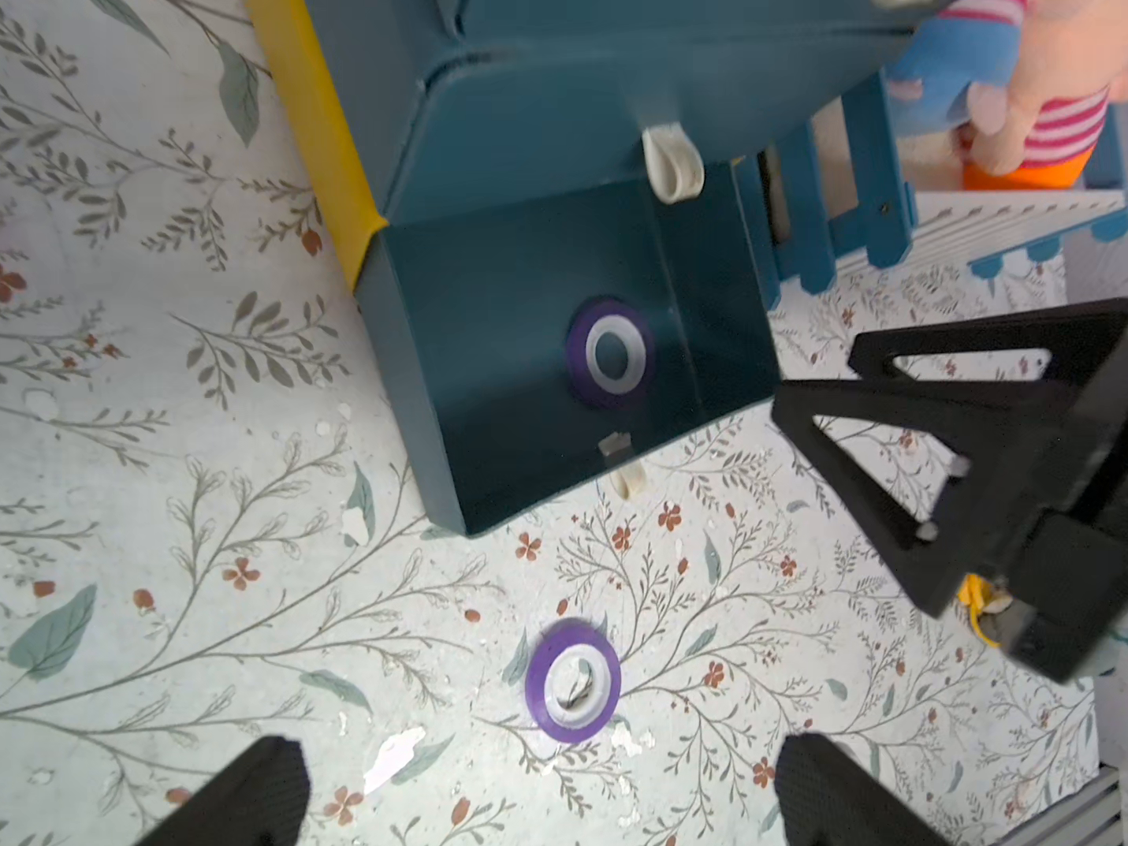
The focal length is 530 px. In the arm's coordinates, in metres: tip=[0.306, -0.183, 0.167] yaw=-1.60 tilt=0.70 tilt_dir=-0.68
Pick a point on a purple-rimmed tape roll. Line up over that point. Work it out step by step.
Purple-rimmed tape roll: pixel (573, 642)
Going straight down, the gripper lands at: (392, 606)
Offset right in the picture ≈ 0.089 m
Offset up in the picture ≈ -0.024 m
Picture right, in the arm's axes = (cos(yaw), sin(yaw)) = (cos(-1.60), sin(-1.60)) = (-0.029, -1.000)
Picture up, in the arm's axes = (-sin(yaw), cos(yaw)) = (1.000, -0.029)
Move = offset right × picture right + offset up × picture up = 0.089 × (-0.029, -1.000) + (-0.024) × (1.000, -0.029) = (-0.027, -0.088) m
New position = tip + move = (0.306, -0.183) + (-0.027, -0.088) = (0.279, -0.271) m
Length of the move = √((-0.027)² + (-0.088)²) = 0.092 m
Lined up before moving (within 0.02 m)? 0.092 ≥ 0.02, so no
